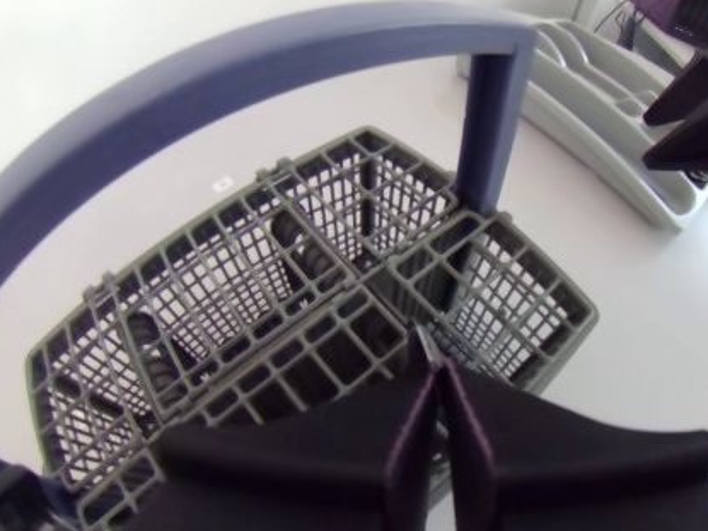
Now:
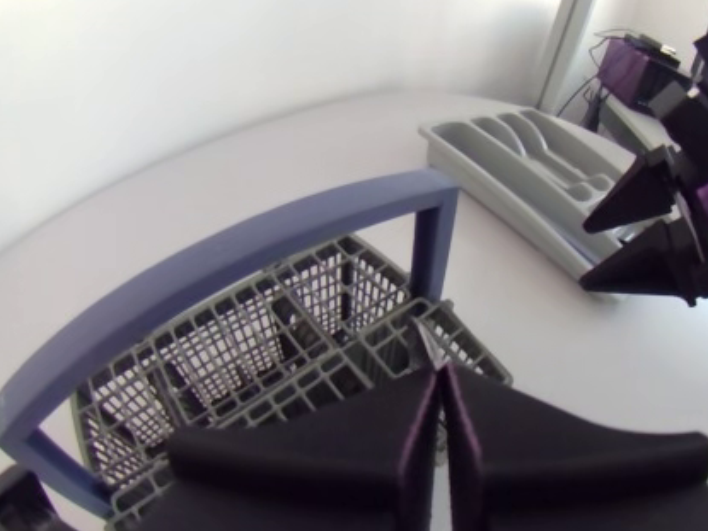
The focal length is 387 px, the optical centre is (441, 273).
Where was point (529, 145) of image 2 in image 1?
[569, 58]
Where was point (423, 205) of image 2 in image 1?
[487, 48]
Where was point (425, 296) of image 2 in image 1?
[476, 205]
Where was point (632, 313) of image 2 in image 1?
[690, 243]
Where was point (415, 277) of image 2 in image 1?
[465, 171]
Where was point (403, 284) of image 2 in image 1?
[445, 186]
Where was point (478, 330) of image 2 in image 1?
hidden
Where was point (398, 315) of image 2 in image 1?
[438, 234]
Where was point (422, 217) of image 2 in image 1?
[480, 74]
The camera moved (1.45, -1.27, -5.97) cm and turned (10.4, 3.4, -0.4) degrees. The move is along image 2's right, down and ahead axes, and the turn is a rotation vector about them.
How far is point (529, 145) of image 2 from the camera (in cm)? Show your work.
In image 1: (569, 58)
Lens distortion: too large to triangulate
Estimated depth ≈ 63.3 cm
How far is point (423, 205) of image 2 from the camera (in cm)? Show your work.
In image 1: (487, 48)
Lens distortion: too large to triangulate
Estimated depth ≈ 15.3 cm
